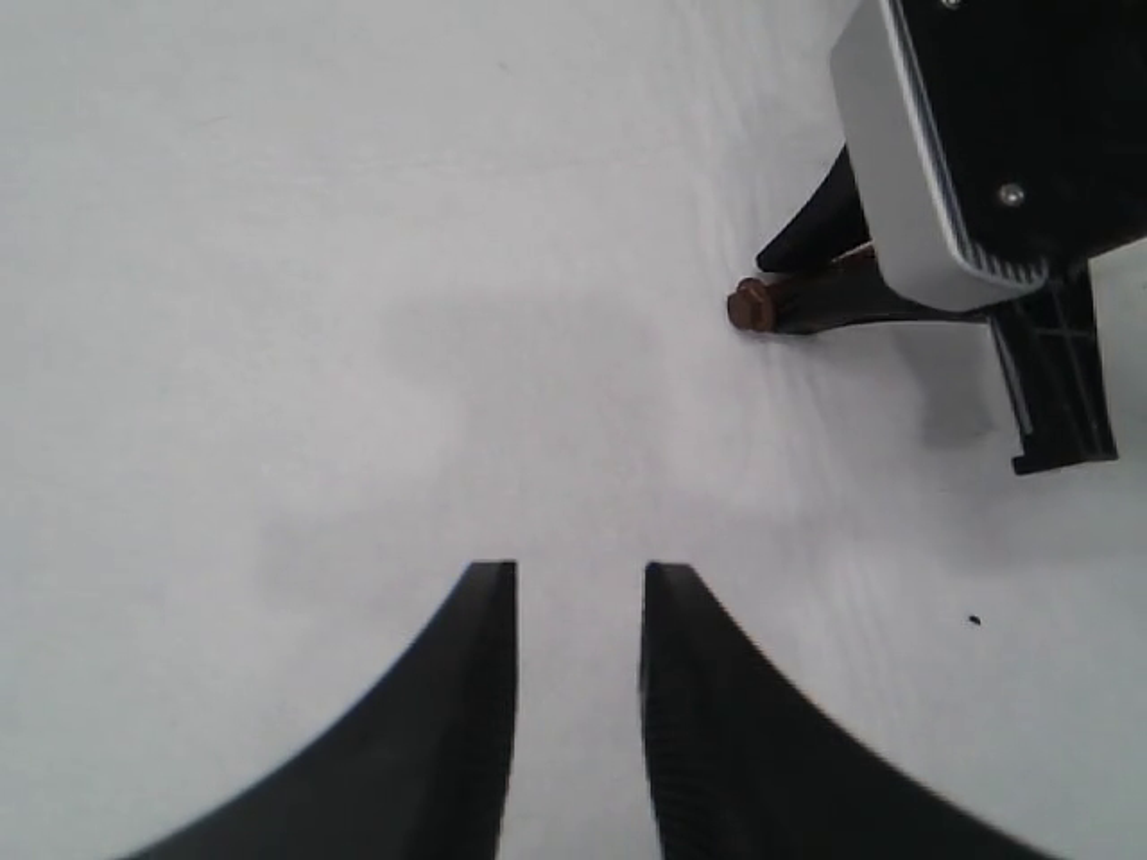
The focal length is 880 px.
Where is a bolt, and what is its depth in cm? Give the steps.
Location: (750, 309)
Opposite edges: (750, 278), (750, 330)
Apparent span = 330 - 278 = 52 px
Actual span ≈ 1.9 cm
Depth = focal length × actual span / apparent span = 880 × 1.9 / 52 = 32.2 cm
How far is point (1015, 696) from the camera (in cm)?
29.4
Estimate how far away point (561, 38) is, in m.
0.389
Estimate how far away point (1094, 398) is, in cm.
20.9
